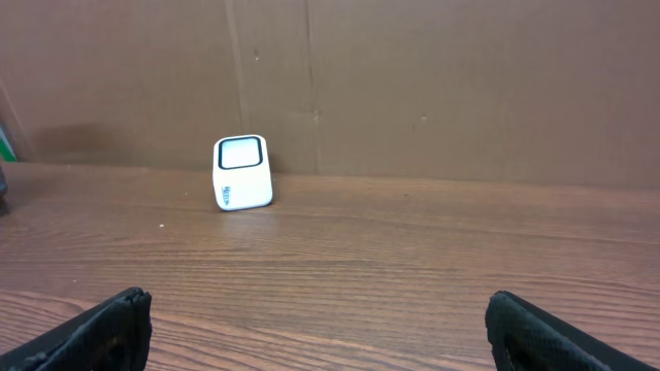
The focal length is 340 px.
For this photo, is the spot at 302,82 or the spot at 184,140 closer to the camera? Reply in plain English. Out of the spot at 302,82 and the spot at 184,140, closest to the camera is the spot at 302,82.
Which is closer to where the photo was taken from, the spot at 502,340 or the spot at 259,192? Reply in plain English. Looking at the spot at 502,340 and the spot at 259,192, what sits nearer the lens is the spot at 502,340.
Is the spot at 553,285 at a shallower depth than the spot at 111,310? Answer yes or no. No.
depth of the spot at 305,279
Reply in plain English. The distance between the lens and the spot at 305,279 is 381 millimeters.
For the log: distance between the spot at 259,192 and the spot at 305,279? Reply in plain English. As the crow flies, the spot at 259,192 to the spot at 305,279 is 199 millimeters.
